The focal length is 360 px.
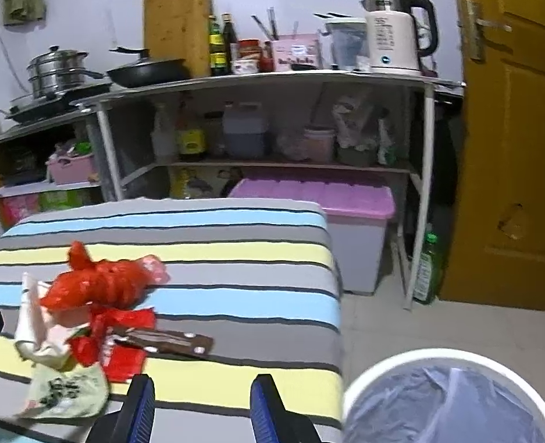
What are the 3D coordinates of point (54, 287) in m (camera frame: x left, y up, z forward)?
(0.192, -0.053, 0.271)

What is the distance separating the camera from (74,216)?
58.4cm

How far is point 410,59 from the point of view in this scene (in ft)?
2.690

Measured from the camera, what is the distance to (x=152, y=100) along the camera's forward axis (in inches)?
54.06

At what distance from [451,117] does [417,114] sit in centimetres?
13.2

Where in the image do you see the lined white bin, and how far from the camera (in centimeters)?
(458, 429), 31.0 centimeters

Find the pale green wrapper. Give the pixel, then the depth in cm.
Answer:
(68, 392), 22.0 cm

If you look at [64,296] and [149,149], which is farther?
[149,149]

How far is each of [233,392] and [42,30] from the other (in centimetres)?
196.7

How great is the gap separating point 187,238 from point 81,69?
1098 millimetres

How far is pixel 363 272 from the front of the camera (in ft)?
3.750

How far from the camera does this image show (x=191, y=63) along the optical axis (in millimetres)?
1275

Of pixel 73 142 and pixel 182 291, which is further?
pixel 73 142

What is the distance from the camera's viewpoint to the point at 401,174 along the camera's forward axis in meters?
1.283

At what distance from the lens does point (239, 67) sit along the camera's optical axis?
3.867ft

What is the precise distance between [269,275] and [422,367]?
0.190 metres

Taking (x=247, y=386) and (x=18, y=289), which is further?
(x=18, y=289)

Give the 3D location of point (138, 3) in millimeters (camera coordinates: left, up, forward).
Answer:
(511, 994, 1293)

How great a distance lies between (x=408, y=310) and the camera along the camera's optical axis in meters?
1.105
